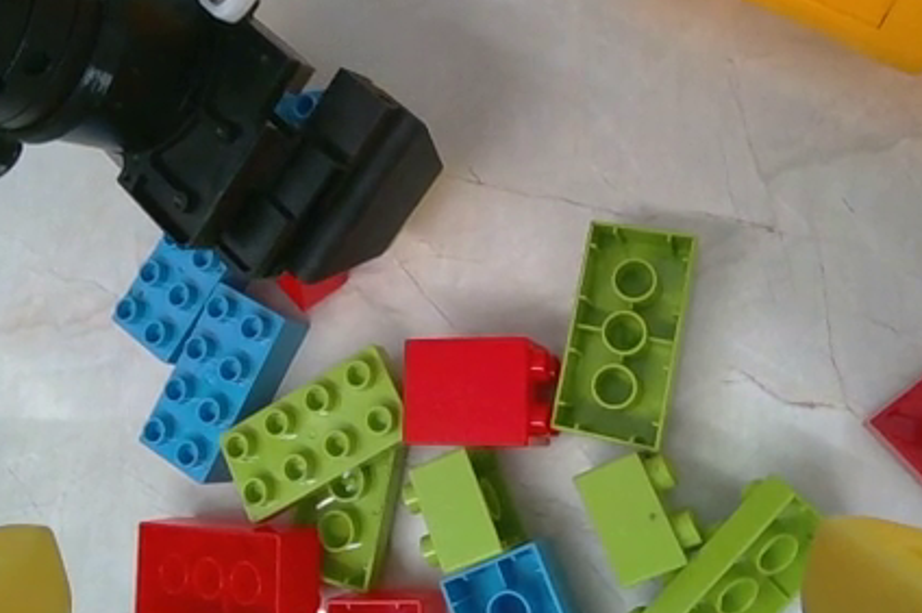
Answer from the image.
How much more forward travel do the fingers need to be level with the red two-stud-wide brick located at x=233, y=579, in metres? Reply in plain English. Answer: Approximately 0.125 metres.
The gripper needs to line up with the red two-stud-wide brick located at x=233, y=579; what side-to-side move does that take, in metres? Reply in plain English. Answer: 0.060 metres left or so.
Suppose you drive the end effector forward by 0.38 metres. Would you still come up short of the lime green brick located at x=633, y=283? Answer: no
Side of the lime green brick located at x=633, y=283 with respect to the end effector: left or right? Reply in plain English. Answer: It's right for the lime green brick located at x=633, y=283.
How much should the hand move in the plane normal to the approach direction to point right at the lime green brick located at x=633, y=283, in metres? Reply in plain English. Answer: To line the gripper up with the lime green brick located at x=633, y=283 in its own frame, it should move 0.064 metres right and 0.054 metres down.
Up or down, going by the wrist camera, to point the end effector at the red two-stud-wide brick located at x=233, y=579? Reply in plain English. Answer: Down, in the camera frame.
